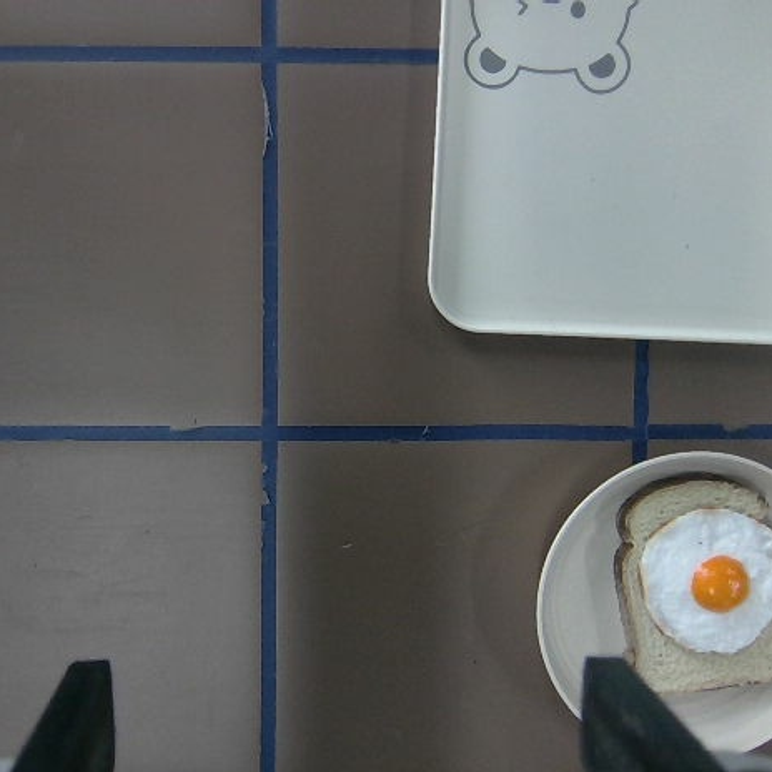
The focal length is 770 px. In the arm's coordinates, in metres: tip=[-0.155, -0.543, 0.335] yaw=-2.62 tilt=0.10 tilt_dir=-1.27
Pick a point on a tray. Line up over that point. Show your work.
Tray: pixel (621, 190)
Spot straight below the gripper: (293, 485)
Offset right in the picture ≈ 0.211 m
Offset up in the picture ≈ 0.183 m
Picture right, in the arm's axes = (cos(yaw), sin(yaw)) = (cos(-2.62), sin(-2.62)) = (-0.867, -0.498)
Picture up, in the arm's axes = (-sin(yaw), cos(yaw)) = (0.498, -0.867)
Move = offset right × picture right + offset up × picture up = 0.211 × (-0.867, -0.498) + 0.183 × (0.498, -0.867) = (-0.092, -0.264) m
Target = tip + move = (-0.155, -0.543) + (-0.092, -0.264) = (-0.247, -0.807) m
Length of the move = √((-0.092)² + (-0.264)²) = 0.280 m
Lined up before the move (within 0.02 m)? 0.280 ≥ 0.02, so no
